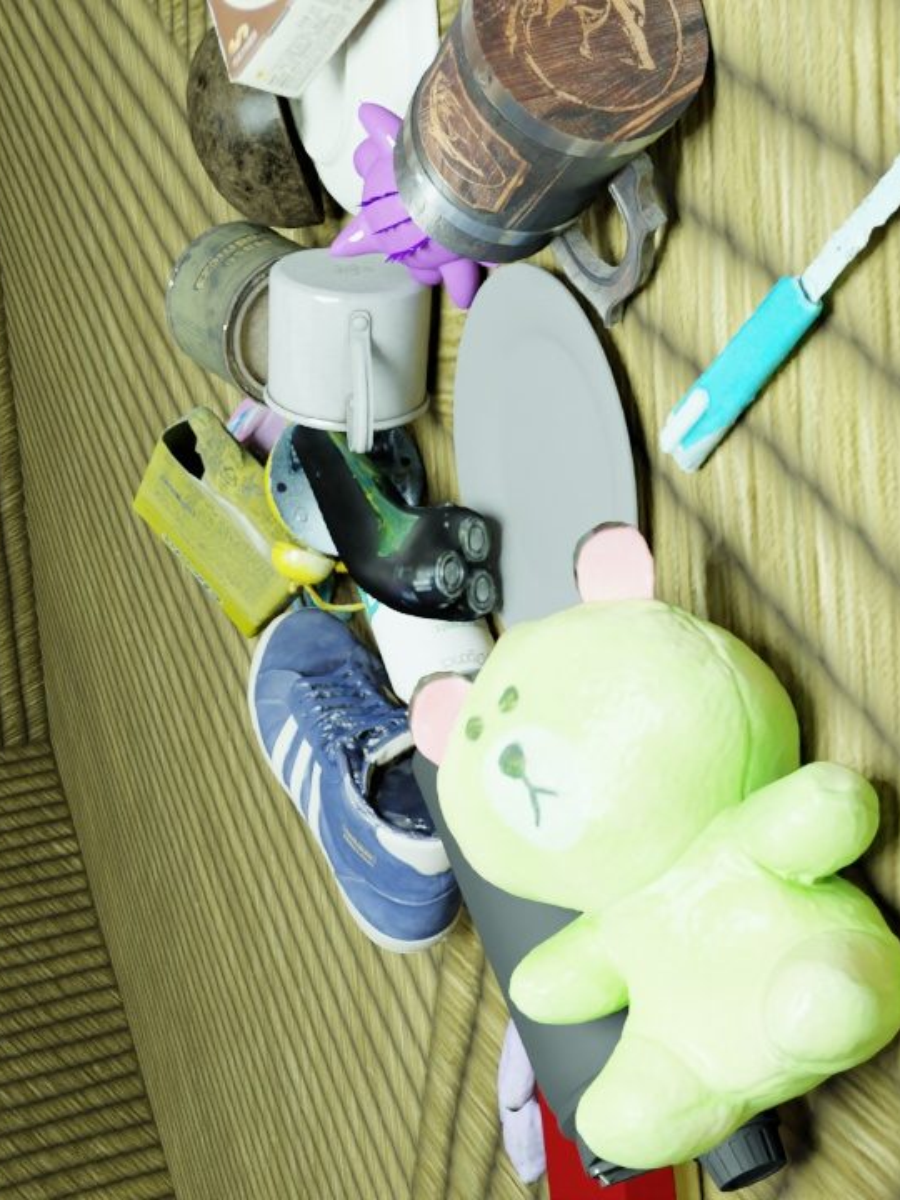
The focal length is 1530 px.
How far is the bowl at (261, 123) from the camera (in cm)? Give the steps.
Endpoints: (210, 28), (288, 228)
Physical size ≈ 11.8 cm
Size in pixels = sqrt((288 - 210)^2 + (228 - 28)^2) = 215 px
Distance from the camera = focal length * physical size / size in pixels = 1530 * 11.8 / 215 = 84.0 cm
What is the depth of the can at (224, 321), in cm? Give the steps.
Endpoints: (246, 220), (209, 372)
Physical size ≈ 8.8 cm
Size in pixels = sqrt((246 - 209)^2 + (372 - 220)^2) = 156 px
Distance from the camera = focal length * physical size / size in pixels = 1530 * 8.8 / 156 = 86.3 cm
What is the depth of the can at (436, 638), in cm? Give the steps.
Endpoints: (425, 508), (425, 680)
Physical size ≈ 8.7 cm
Size in pixels = 680 - 508 = 172 px
Distance from the camera = focal length * physical size / size in pixels = 1530 * 8.7 / 172 = 77.4 cm
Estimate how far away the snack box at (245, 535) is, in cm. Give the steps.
Endpoints: (159, 438), (295, 595)
Physical size ≈ 12.7 cm
Size in pixels = sqrt((295 - 159)^2 + (595 - 438)^2) = 208 px
Distance from the camera = focal length * physical size / size in pixels = 1530 * 12.7 / 208 = 93.4 cm
